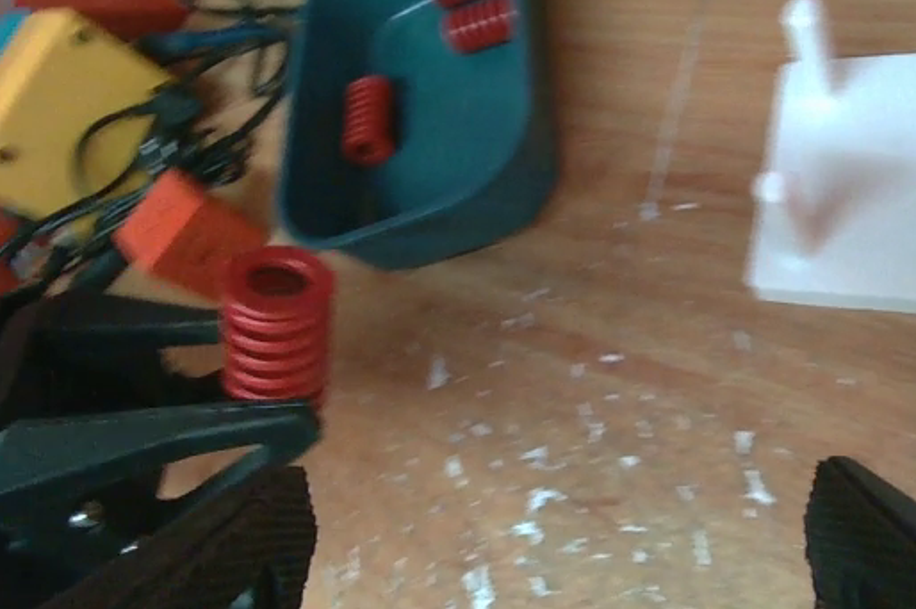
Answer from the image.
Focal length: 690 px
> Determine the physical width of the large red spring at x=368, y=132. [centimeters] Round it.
3
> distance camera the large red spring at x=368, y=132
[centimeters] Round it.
44
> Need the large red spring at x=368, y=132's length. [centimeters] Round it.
6
